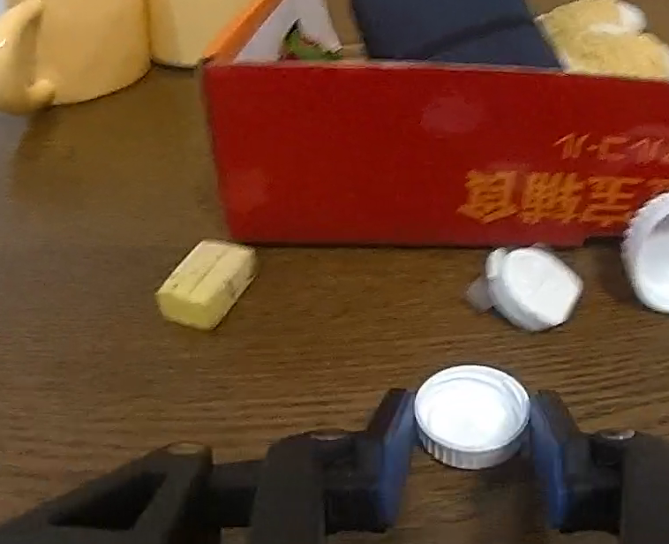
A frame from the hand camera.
The z-distance from the camera to the cream plush toy at (x=612, y=39) is twenty-six centimetres.
The 3D distance between the yellow eraser-like block at (x=207, y=283) and the red box at (x=594, y=176) comes to fourteen centimetres.
Between the brown table at (x=38, y=361) and the point at (x=557, y=29), the distance is twenty-eight centimetres.
In the real scene, the dark blue pouch at (x=444, y=8) and the white ribbed cap at (x=472, y=427) are separated by eighteen centimetres, point to point.
From the viewpoint of this photo, the yellow eraser-like block at (x=207, y=283) is twenty-two centimetres away.
In camera coordinates, the brown table at (x=38, y=361) has a depth of twenty-one centimetres.
From the lens, the dark blue pouch at (x=444, y=8) is about twenty-five centimetres away.
Judging by eye, the red box at (x=594, y=176) is twenty-one centimetres from the camera.
